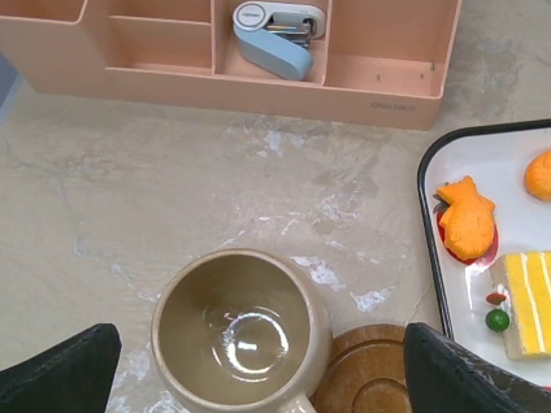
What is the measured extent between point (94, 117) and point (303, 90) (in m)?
0.174

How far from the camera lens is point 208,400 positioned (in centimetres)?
26.0

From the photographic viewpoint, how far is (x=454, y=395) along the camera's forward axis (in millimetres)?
101

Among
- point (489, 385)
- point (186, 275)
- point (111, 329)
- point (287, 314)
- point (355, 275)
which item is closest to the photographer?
point (489, 385)

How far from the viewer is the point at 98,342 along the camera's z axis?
5.12 inches

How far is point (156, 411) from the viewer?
0.326 meters

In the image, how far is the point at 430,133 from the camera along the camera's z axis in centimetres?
38.5

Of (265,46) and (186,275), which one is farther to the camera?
(265,46)

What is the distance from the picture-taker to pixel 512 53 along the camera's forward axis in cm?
40.7

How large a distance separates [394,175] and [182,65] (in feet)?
0.613

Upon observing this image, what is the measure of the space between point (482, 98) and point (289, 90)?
0.500ft

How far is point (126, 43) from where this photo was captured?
395 mm

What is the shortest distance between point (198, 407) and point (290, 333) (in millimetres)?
90

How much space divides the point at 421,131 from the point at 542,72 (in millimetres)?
110

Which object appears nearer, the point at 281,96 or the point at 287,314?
the point at 287,314

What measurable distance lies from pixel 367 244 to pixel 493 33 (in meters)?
0.210

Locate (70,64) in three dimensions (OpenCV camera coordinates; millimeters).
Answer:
(-152, -105, 386)

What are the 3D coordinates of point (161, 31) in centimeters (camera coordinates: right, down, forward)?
(-8.3, -12.7, 38.2)

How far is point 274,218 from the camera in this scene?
37.1 cm

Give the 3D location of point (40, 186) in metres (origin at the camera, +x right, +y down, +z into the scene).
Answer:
(-0.183, -0.015, 0.399)

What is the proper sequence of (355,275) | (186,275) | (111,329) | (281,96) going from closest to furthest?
1. (111,329)
2. (186,275)
3. (355,275)
4. (281,96)

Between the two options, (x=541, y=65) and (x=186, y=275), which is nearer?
(x=186, y=275)

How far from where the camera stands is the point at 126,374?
0.337 metres
